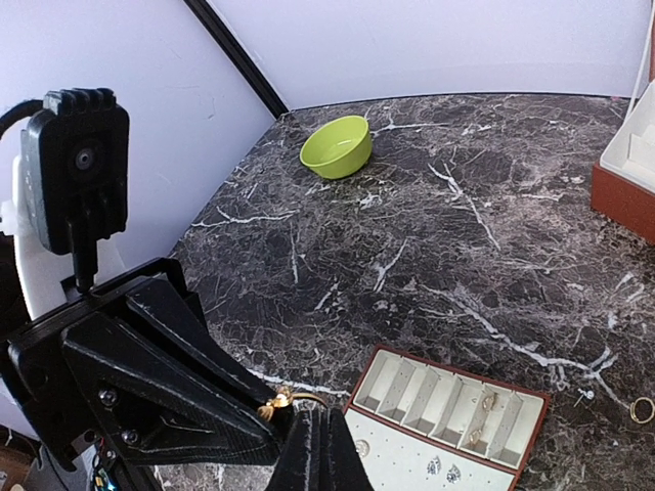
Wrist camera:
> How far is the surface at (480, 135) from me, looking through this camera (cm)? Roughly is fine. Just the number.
42
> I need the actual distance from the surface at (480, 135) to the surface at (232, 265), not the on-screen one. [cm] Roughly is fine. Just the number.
40
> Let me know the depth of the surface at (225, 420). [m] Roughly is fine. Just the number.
0.09
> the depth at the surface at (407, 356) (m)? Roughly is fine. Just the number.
0.28
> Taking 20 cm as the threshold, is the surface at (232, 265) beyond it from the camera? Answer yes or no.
Yes.
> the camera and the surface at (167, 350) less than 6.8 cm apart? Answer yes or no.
No.
